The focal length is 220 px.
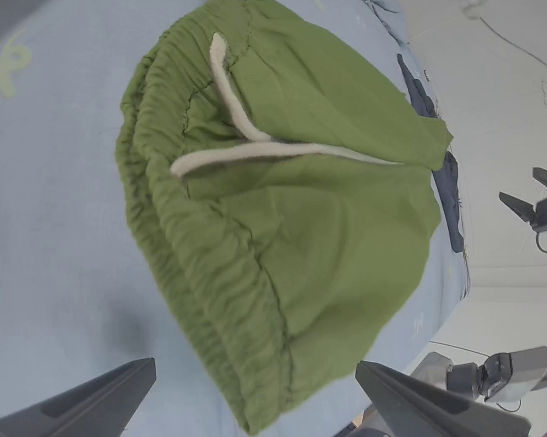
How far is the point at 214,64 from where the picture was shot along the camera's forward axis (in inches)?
3.33

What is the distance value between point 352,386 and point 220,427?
143 mm

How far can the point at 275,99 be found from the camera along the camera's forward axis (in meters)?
0.105

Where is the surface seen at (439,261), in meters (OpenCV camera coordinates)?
(0.377, 0.084, 0.427)

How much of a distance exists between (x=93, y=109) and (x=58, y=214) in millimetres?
56

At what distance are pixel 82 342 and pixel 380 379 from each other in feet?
0.418

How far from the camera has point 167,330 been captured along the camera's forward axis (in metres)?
0.091

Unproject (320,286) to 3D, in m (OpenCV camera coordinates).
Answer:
(0.023, 0.032, 0.102)

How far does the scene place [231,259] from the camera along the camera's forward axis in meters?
0.078

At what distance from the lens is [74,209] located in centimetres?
7.6

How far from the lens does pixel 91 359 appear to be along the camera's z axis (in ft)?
0.215

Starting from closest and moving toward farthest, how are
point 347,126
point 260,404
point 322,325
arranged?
point 260,404, point 322,325, point 347,126

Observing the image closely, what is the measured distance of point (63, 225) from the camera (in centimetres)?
7.2

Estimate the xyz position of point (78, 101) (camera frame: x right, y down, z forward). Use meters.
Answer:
(-0.097, -0.065, 0.082)

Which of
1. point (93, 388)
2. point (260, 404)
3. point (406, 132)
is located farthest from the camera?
point (406, 132)

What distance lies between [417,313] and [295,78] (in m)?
0.366

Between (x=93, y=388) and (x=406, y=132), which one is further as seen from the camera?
(x=406, y=132)

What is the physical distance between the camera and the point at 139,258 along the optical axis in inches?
3.59

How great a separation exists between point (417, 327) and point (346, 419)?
0.214 meters

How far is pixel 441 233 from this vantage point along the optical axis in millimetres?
467

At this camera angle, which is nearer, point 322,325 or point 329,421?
point 322,325

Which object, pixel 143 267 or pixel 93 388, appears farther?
pixel 143 267

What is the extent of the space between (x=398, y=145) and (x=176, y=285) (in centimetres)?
19.0
